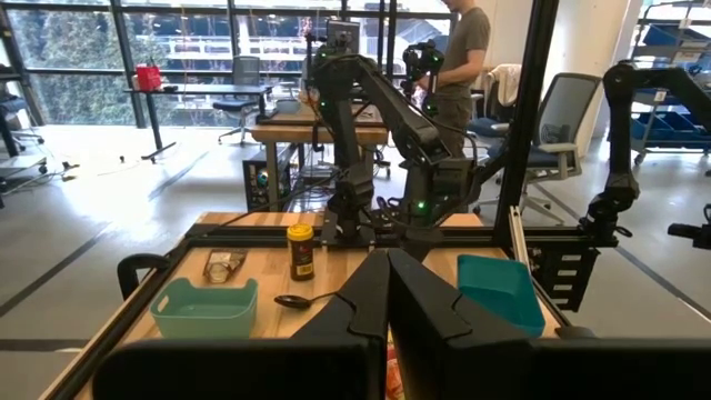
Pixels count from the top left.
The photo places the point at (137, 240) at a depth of 250 centimetres.
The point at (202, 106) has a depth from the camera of 440 centimetres.
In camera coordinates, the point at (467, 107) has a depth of 204 centimetres.
